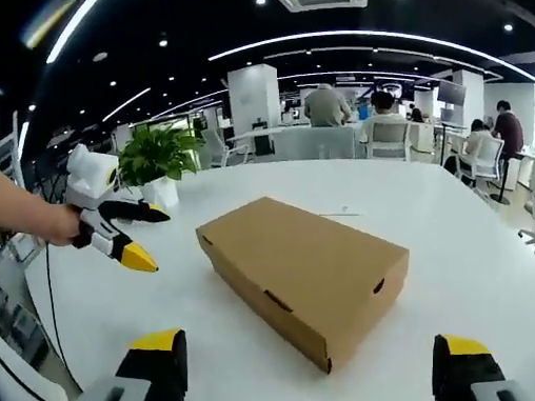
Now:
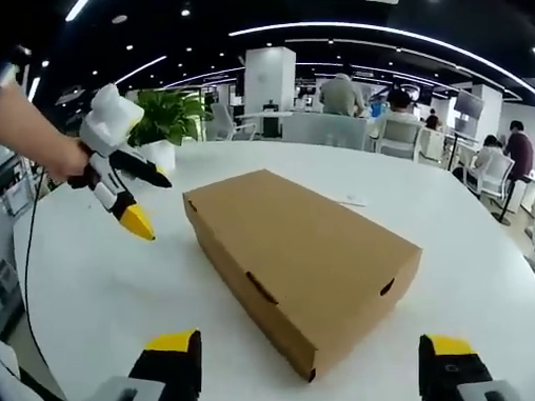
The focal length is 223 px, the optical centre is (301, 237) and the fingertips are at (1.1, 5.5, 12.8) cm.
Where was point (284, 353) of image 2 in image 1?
[302, 351]
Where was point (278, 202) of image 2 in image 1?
[282, 229]
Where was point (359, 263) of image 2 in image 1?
[355, 271]
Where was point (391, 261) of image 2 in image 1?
[381, 266]
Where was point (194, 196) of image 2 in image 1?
[206, 230]
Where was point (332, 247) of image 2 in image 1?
[331, 262]
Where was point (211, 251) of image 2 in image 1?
[229, 277]
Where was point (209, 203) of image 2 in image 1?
[222, 238]
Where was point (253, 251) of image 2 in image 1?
[267, 273]
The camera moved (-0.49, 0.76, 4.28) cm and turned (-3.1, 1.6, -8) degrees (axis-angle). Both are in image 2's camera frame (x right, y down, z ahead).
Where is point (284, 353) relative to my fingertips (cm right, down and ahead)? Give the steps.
Same point in image 1: (302, 351)
Lens distortion: too large to triangulate
Depth by eye ~ 19.0 cm
Right of the camera ~ -1.6 cm
Down from the camera ~ 10.9 cm
Offset = (right, down, depth) - fingertips = (-1.6, 10.9, 19.0) - (1.1, 5.5, 12.8) = (-2.7, 5.4, 6.2) cm
If I closed now, would that point be between the fingertips? no
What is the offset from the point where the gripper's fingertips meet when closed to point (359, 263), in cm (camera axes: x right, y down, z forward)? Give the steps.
Same point in image 1: (355, 271)
Lens distortion: small
Without the rotation = (355, 271) rotated by (3.1, -1.6, 8) degrees = (344, 265)
Shift in x = 344 - 359 = -15 px
Pixels from centre = 344 - 301 = 43 px
Depth = (focal length * move right - pixels from centre * move ahead) / shift = (223 * (-0.49) - 43 * 4.28) / (-15) = (-109.27 - 184.04) / (-15) = -293.31 / (-15) = 19.6 cm
Right of the camera = (x - centre x) * depth / focal length = (359 - 301) * 19.6 / 223 = 5.1 cm
Down from the camera = (y - centre y) * depth / focal length = (263 - 237) * 19.6 / 223 = 2.3 cm
Offset = (right, down, depth) - fingertips = (5.1, 2.3, 19.6) - (1.1, 5.5, 12.8) = (4.0, -3.2, 6.8) cm
If I closed now, would that point be between the fingertips? no
